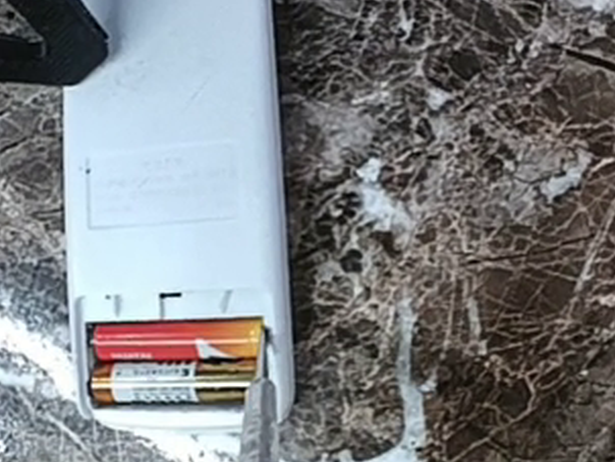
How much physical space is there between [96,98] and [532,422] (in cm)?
13.3

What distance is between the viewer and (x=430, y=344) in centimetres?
16.6

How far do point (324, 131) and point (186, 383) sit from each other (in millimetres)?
71

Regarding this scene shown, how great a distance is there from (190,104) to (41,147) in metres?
0.054

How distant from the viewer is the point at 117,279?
162 mm

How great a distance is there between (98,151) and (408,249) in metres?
0.079

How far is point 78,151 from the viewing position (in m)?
0.164

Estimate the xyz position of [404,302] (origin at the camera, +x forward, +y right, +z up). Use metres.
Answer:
(0.168, 0.023, -0.017)

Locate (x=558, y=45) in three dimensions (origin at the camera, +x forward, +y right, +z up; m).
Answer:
(0.167, 0.065, 0.047)

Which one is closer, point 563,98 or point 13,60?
point 13,60

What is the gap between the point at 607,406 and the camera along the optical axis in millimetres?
158

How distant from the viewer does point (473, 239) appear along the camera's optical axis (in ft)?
0.547

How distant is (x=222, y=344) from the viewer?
0.159 meters

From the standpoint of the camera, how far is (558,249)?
0.163 m

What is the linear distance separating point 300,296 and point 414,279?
0.093 ft

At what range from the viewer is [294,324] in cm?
17.1

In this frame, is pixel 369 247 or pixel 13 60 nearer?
pixel 13 60

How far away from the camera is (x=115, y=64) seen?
0.164m

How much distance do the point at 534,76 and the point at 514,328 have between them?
0.206 ft

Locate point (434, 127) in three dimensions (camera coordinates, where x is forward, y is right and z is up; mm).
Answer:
(170, 32, 26)
